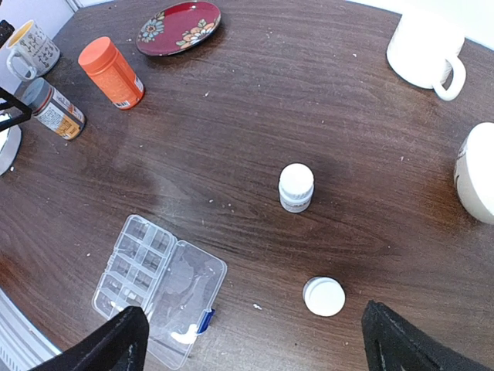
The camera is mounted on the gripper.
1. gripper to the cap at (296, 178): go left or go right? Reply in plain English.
The side of the gripper that the cap at (296, 178) is on is the right.
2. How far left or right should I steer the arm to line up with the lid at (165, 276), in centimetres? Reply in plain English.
The left/right gap between the gripper fingers and the lid at (165, 276) measures 9.6 cm left.
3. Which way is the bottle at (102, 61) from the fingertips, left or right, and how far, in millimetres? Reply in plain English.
Laterally, the bottle at (102, 61) lies away from the gripper tips by 187 mm left.
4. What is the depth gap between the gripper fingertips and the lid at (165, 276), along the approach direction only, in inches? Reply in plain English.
The forward distance from the fingertips along the tool axis to the lid at (165, 276) is 5.5 in.
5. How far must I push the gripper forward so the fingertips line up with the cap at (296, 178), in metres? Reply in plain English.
Along where the gripper points, the separation between its tips and the cap at (296, 178) is 0.145 m.
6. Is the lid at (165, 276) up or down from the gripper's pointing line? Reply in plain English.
In the gripper frame, the vertical direction toward the lid at (165, 276) is down.
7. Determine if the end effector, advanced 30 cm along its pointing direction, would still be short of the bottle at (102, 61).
No.
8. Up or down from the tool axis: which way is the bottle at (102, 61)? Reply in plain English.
To aim directly at the bottle at (102, 61), the end effector must shift, in its own frame, up.
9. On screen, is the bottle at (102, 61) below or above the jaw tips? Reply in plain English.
In the shot, the bottle at (102, 61) is above the jaw tips.
